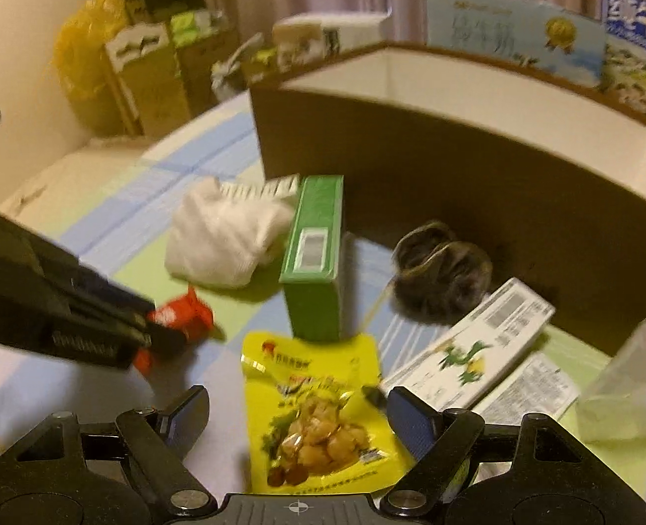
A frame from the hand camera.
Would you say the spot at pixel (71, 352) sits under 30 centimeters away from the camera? Yes.
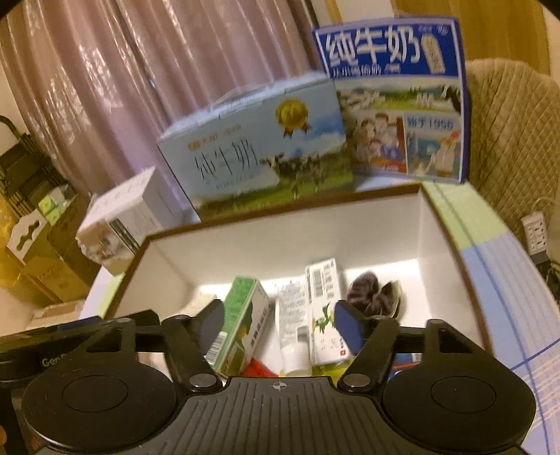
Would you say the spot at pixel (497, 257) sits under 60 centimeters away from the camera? Yes.
